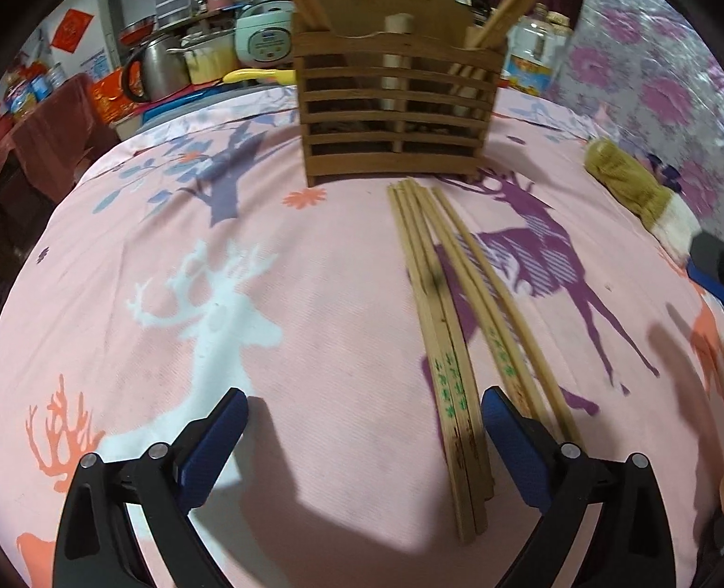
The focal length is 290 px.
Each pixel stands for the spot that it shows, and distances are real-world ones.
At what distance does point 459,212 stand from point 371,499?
0.18 meters

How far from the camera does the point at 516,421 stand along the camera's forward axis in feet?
0.26

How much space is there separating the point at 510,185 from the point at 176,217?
274 millimetres

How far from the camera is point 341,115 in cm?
16.7

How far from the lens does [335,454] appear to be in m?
0.10

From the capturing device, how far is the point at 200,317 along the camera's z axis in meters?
0.13

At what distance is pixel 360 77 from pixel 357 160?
0.06 metres

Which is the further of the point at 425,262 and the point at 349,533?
the point at 425,262

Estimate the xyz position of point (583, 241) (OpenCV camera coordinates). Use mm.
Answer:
(178, -45, 180)

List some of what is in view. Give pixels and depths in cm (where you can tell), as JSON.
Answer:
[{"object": "slatted wooden utensil holder", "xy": [396, 113], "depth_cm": 17.0}, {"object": "kettle", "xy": [153, 75]}]

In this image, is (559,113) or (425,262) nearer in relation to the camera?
(425,262)

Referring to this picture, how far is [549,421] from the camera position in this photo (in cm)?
10.4

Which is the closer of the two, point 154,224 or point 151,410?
point 151,410

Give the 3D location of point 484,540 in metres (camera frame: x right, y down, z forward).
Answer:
(0.049, 0.098, 0.076)

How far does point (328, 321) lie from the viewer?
0.441 ft

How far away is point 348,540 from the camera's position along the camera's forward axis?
3.08 inches

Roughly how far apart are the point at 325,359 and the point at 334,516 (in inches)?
2.64

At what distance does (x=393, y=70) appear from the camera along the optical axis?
0.474ft
